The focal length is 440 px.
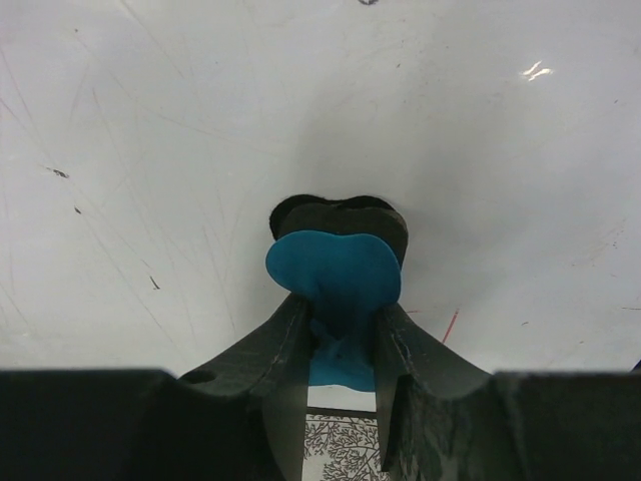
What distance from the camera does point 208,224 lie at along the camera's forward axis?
0.14 metres

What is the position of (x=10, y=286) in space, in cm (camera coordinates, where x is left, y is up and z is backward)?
(11.3, -1.7, -16.4)

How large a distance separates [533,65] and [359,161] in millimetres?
47

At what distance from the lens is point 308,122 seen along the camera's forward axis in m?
0.11

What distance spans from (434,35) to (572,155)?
4.9 cm

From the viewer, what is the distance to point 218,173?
0.12 meters

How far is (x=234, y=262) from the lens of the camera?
0.476ft

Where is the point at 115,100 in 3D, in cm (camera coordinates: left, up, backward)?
(5.1, 3.5, -11.1)

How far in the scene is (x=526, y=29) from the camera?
89mm

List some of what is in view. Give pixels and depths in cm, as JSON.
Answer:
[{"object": "blue eraser", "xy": [335, 269], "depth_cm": 11.7}]

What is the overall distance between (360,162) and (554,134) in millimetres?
49

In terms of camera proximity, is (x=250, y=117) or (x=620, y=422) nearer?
(x=620, y=422)

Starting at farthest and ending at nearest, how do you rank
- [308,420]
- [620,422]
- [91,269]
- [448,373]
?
[308,420] → [91,269] → [448,373] → [620,422]

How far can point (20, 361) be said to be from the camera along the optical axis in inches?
7.82

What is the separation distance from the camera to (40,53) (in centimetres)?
10.7

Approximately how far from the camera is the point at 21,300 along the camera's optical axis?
16.8 centimetres

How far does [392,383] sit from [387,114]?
0.06 m
